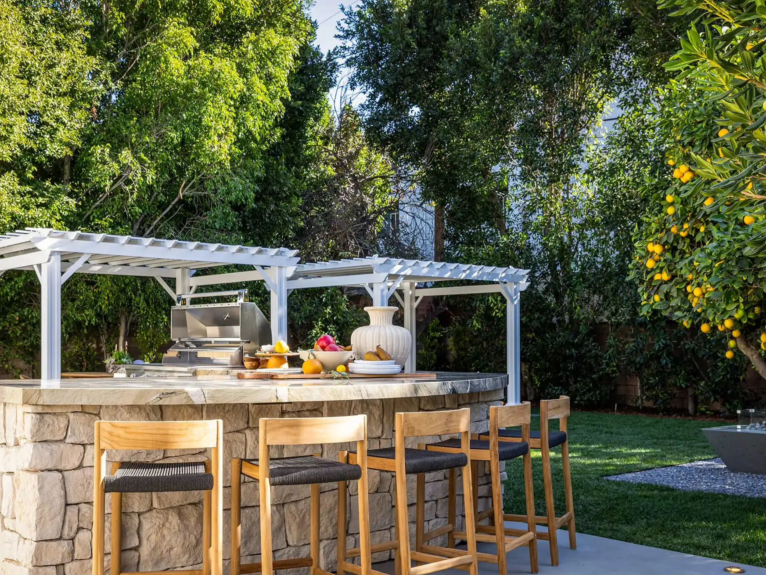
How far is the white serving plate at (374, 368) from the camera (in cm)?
450.4
